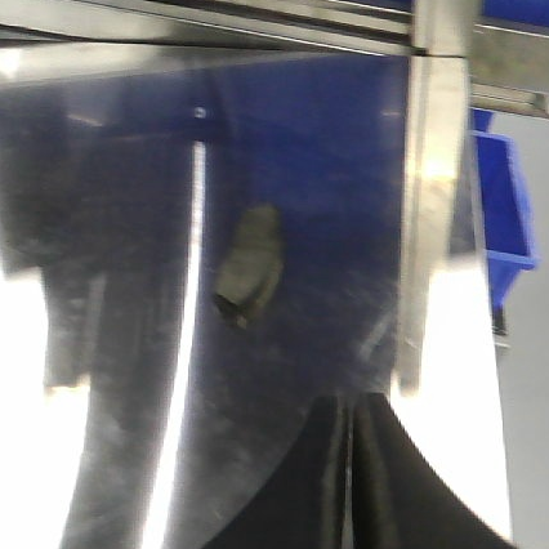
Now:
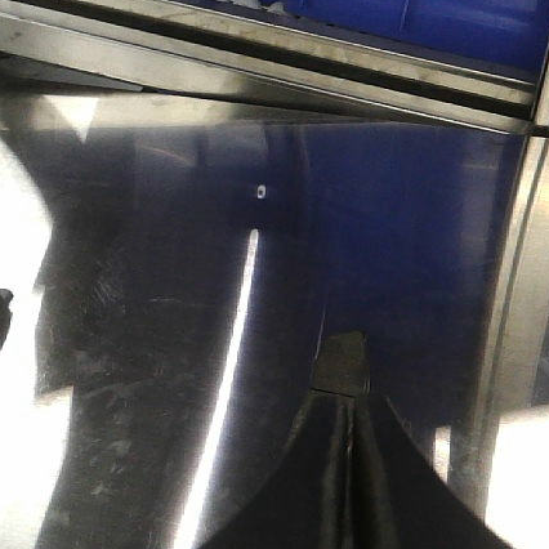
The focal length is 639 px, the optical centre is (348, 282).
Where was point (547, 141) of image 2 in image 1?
[426, 59]
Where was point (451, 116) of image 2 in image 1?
[345, 45]
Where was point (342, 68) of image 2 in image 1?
[245, 10]
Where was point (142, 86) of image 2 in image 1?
[65, 36]
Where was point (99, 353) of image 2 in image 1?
[55, 239]
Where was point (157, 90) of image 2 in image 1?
[80, 39]
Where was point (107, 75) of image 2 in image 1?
[30, 27]
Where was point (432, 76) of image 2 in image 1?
[323, 13]
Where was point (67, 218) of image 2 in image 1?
[8, 142]
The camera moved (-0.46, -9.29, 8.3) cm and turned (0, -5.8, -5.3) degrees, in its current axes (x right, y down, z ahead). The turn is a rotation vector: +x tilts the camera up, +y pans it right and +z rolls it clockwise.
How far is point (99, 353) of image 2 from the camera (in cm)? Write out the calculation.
Match in image 1: (55, 239)
Lens distortion: small
With the camera's turn undone = (55, 239) rotated by (0, 5.8, 5.3) degrees = (135, 218)
Disparity in y = 218 - 353 = -135 px
Pixels from centre = 218 - 282 = -64 px
Depth = (focal length * move down - pixels from centre * move ahead) / disparity = (639 * (-9.29) - (-64) * 8.3) / (-135) = (-5936.31 - (-531.2)) / (-135) = -5405.11 / (-135) = 40.0 cm
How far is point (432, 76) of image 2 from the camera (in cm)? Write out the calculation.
Match in image 1: (323, 13)
Lens distortion: small
With the camera's turn undone = (323, 13) rotated by (0, 5.8, 5.3) degrees = (413, 14)
Disparity in y = 14 - 76 = -62 px
Pixels from centre = 14 - 282 = -268 px
Depth = (focal length * move down - pixels from centre * move ahead) / disparity = (639 * (-9.29) - (-268) * 8.3) / (-62) = (-5936.31 - (-2224.4)) / (-62) = -3711.91 / (-62) = 59.9 cm
